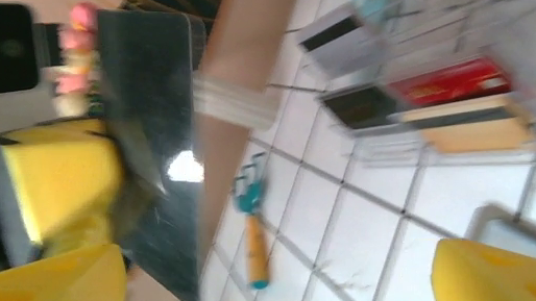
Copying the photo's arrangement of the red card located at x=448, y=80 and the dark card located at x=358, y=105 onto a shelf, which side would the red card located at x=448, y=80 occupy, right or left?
right
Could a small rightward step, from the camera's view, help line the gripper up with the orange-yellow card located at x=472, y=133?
yes
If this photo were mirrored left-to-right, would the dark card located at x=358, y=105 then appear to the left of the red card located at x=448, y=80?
no
